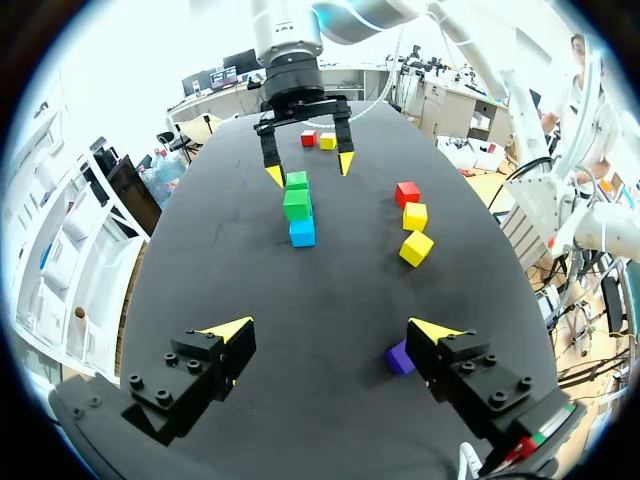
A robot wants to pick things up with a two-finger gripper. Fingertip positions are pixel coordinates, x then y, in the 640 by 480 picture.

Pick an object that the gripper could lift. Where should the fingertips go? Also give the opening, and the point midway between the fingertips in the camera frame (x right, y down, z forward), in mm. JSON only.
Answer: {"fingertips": [[399, 272], [429, 237]], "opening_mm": 79, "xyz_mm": [115, 12, 266]}

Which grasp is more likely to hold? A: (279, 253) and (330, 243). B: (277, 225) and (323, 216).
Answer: B

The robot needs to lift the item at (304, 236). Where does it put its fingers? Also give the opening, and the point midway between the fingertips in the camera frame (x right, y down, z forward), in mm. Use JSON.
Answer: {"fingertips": [[280, 222], [319, 216]], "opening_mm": 54, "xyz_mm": [-40, -34, 281]}

